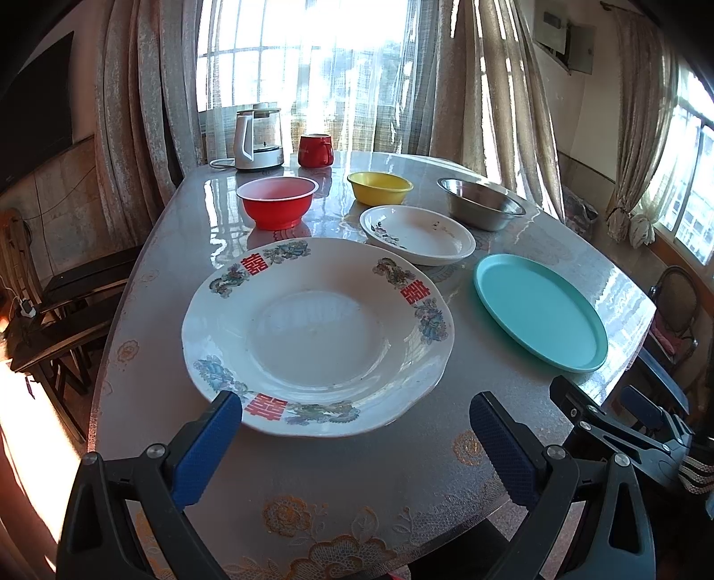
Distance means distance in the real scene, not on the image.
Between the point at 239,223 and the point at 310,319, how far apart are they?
238 mm

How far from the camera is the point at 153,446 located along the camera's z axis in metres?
0.061

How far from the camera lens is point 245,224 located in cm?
36.5

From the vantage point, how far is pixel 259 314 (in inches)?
8.69

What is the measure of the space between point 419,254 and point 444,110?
1.106 meters

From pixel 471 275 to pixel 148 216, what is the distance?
1230mm

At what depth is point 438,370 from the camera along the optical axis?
0.520ft

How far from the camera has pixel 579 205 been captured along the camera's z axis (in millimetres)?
1527

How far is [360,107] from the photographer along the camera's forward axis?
0.962 m

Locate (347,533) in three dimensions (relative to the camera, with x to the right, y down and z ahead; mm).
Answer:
(-4, 123, 115)

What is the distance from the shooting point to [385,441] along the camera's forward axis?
0.525ft

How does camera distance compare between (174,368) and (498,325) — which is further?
(498,325)

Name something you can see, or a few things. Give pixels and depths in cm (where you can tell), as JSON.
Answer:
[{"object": "white-handled glass kettle", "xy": [259, 138]}, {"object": "table", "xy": [357, 482], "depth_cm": 13.9}, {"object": "red plastic bowl", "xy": [277, 201], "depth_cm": 30.4}, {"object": "red mug", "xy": [315, 151], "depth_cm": 58.3}, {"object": "yellow plastic bowl", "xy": [379, 188]}, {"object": "stainless steel bowl", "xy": [482, 203]}]

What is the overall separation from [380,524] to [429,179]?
730 millimetres

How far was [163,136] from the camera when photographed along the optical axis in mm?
636

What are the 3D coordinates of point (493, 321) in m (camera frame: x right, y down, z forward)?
(0.141, 0.011, 0.254)

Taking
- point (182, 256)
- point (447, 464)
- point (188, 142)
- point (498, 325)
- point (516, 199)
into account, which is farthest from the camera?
point (188, 142)

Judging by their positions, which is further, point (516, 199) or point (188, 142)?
point (188, 142)
